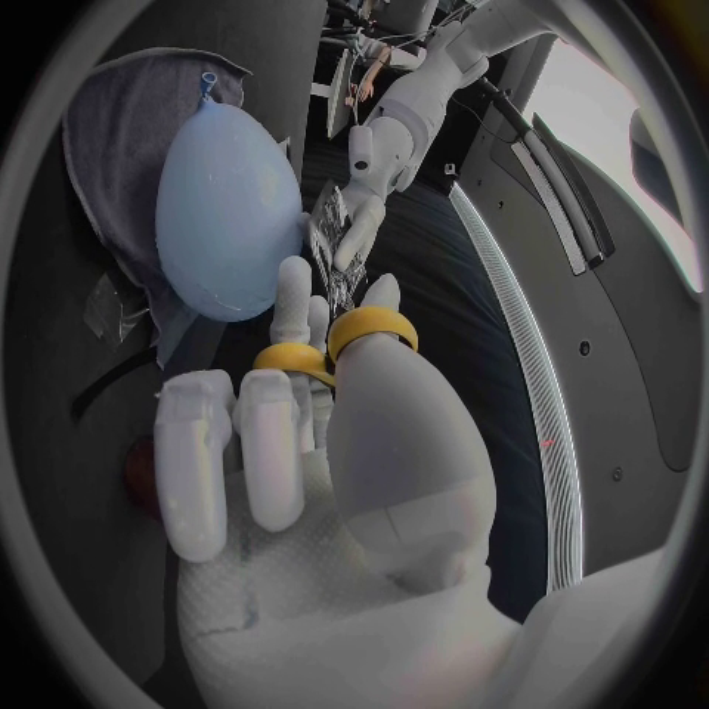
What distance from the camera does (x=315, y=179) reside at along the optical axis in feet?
4.786

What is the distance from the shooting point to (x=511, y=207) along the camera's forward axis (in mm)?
1317

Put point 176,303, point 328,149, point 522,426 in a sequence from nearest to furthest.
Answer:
1. point 176,303
2. point 522,426
3. point 328,149

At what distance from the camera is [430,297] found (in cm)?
116.9

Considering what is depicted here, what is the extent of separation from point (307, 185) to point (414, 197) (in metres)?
1.239

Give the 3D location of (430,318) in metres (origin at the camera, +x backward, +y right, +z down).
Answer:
(-1.085, 0.469, -0.161)

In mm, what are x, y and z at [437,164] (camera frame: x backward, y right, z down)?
(-2165, 1253, -2129)

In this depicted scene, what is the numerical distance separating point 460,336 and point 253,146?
4.108ft

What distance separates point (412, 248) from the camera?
1360 mm

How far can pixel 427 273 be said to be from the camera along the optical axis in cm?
127.6

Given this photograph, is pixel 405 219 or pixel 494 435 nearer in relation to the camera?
pixel 494 435

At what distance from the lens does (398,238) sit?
4.441 ft

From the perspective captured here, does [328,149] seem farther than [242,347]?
Yes

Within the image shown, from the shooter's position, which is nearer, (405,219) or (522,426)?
(522,426)

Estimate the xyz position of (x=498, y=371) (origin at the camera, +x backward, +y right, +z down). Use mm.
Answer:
(-1102, 991, 97)

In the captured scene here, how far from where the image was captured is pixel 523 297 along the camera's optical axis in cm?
121.0

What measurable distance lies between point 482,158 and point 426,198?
89.3 centimetres

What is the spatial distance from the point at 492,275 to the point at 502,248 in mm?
236

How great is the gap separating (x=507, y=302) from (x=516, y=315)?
14.6cm

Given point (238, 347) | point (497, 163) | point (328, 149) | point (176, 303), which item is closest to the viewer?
point (176, 303)

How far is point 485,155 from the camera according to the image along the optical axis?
1.615m

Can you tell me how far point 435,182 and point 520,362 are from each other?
2.361 meters

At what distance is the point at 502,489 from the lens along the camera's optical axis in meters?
0.748
